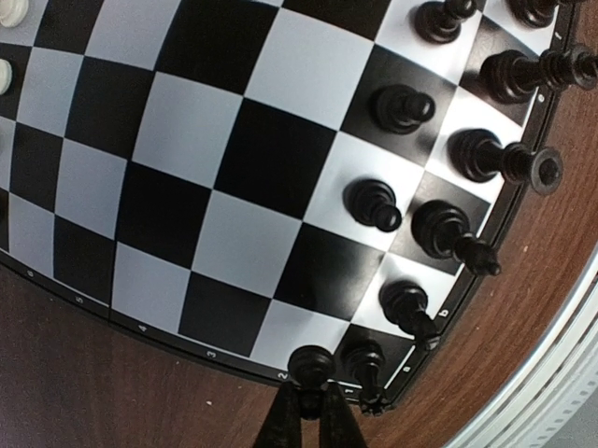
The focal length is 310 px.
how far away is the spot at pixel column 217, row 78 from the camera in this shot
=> Around 8.8 centimetres
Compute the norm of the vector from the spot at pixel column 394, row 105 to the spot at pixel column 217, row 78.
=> Around 5.5 centimetres
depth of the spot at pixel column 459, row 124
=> Around 9.4 centimetres
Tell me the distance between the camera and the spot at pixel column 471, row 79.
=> Around 8.9 centimetres
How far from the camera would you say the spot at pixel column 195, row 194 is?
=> Around 10.0 centimetres
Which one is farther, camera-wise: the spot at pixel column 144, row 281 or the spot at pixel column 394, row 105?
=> The spot at pixel column 144, row 281
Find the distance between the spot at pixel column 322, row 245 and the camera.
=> Around 10.7 centimetres
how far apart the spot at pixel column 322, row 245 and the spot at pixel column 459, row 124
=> Around 6.3 centimetres
